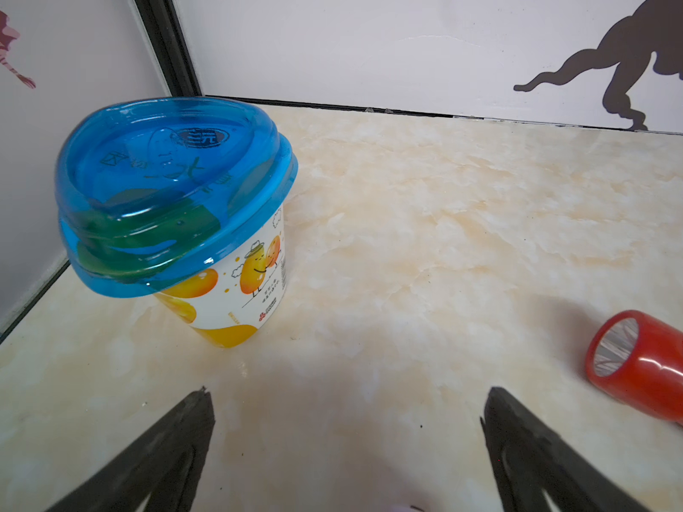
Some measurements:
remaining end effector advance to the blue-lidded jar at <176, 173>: 5.0 centimeters
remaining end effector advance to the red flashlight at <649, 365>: 3.7 centimeters
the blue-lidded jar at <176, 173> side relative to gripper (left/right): left
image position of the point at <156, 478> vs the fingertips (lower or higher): lower
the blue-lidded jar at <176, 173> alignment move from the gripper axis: left: 6.5 centimeters; up: 6.1 centimeters
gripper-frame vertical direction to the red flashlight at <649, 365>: down
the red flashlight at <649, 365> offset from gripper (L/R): right: 14.9 centimeters
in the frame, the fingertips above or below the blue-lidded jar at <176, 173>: below
